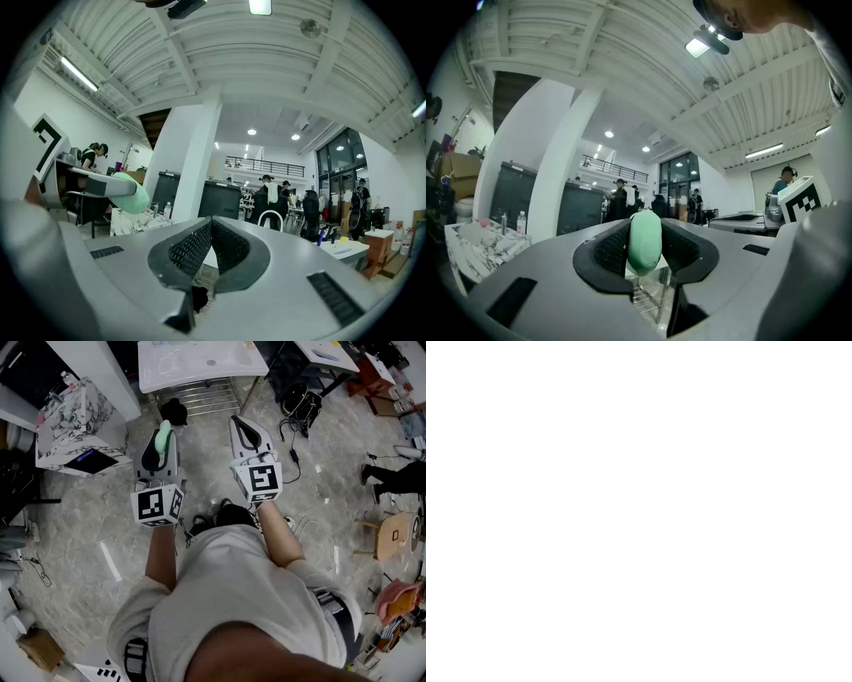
Query: I need to know which of the soap seen at (137,203) and the spot at pixel (190,99) is farther from the camera.
Result: The spot at pixel (190,99)
Query: Could you estimate how far the spot at pixel (219,163) is from the camera?
Result: 8.2 ft
Query: how far is it the soap seen at (137,203) to the spot at pixel (301,116)
Result: 19.3 ft
Query: How far off is the spot at pixel (127,184) from the spot at pixel (190,99)?
Result: 6.5 ft
Query: Camera-wise, the spot at pixel (301,116) or the spot at pixel (269,134), which is closer?
Result: The spot at pixel (301,116)
Query: Quick one: depth of the spot at pixel (127,184)?
Result: 0.4 ft
Query: distance from camera to the spot at pixel (272,219)?
Result: 4.3 ft
